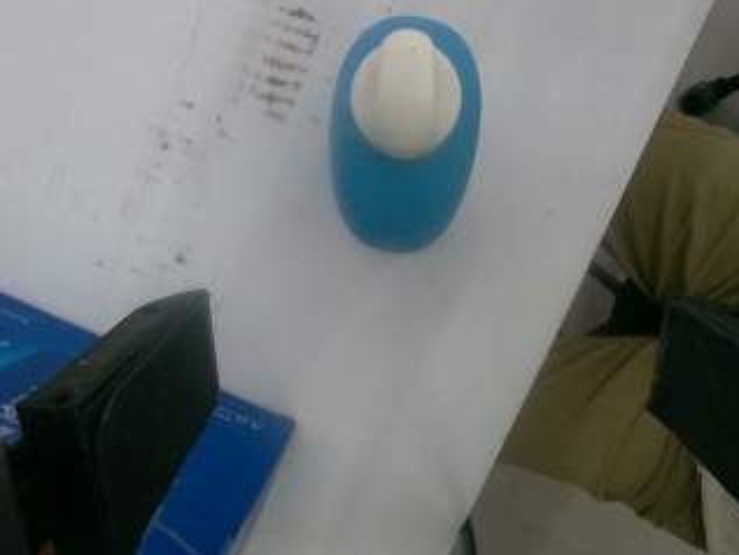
<question>How much distance separates the camera from pixel (87,110)? Round it. Say it as you would aloud.</question>
<answer>fourteen inches</answer>
<question>depth check: the bottle located at (406,136) beyond pixel (395,299)?</question>
<answer>no</answer>
<question>How far from the camera would you say pixel (681,148) is? Round it. Say it as you would aloud.</question>
<answer>seventeen inches</answer>
